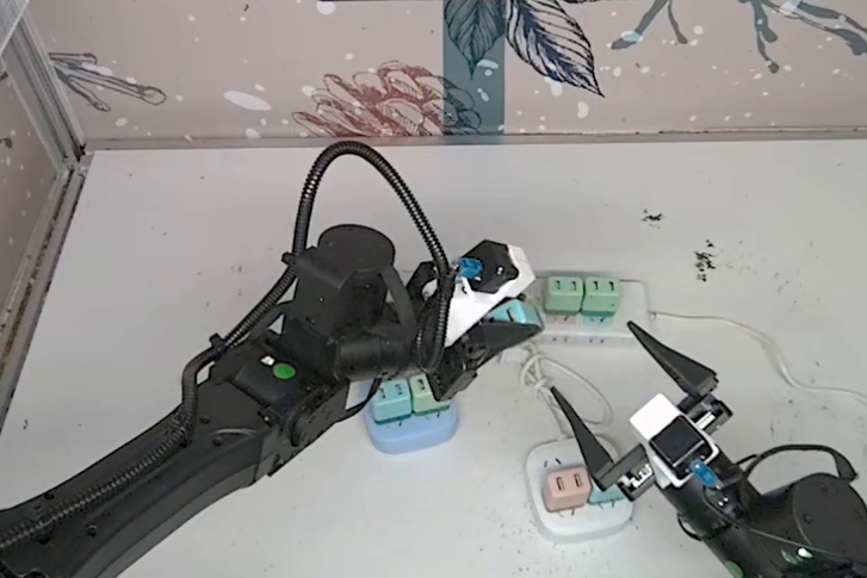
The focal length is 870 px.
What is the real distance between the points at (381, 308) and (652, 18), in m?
0.678
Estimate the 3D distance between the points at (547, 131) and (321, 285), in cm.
72.4
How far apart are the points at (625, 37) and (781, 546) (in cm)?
74.3
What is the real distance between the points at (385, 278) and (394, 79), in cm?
63.1
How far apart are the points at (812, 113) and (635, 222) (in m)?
0.334
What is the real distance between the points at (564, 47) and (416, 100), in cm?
22.0
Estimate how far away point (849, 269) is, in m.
1.082
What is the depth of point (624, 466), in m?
0.644
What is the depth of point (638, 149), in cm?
125.5
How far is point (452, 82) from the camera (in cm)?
121.0
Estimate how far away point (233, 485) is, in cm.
56.2
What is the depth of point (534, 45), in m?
1.173
